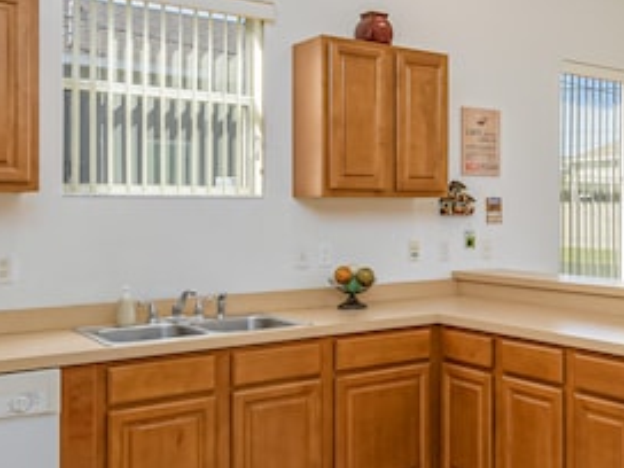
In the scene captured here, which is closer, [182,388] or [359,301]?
[182,388]

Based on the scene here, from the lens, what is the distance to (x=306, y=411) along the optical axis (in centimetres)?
333

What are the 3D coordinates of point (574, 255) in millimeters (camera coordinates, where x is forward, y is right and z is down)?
(5059, 1733, 146)

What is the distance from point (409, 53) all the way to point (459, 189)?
3.04ft

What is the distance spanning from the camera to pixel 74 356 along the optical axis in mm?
2901

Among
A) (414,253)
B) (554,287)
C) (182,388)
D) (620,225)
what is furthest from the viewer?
(620,225)

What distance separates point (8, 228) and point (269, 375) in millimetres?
1160

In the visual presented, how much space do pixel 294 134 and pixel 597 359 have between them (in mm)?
1859

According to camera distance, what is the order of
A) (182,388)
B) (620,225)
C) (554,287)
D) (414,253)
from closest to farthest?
(182,388) < (554,287) < (414,253) < (620,225)

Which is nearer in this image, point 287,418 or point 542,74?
point 287,418

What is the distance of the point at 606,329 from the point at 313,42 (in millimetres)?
1891

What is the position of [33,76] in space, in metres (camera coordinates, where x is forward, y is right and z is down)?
(3.13, -0.98, -0.57)

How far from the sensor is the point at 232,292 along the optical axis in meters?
3.83

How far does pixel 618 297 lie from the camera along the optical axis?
3338mm

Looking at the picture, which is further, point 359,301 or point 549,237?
point 549,237

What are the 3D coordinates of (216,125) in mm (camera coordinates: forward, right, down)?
(3851, -419, -506)

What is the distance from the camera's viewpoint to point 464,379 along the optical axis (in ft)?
11.5

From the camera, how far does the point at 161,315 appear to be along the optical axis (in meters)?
3.62

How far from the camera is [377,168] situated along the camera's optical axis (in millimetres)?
3871

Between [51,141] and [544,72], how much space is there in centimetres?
290

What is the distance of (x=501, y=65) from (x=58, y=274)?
271cm

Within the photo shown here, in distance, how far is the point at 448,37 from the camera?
14.6ft

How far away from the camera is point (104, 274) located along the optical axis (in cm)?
356
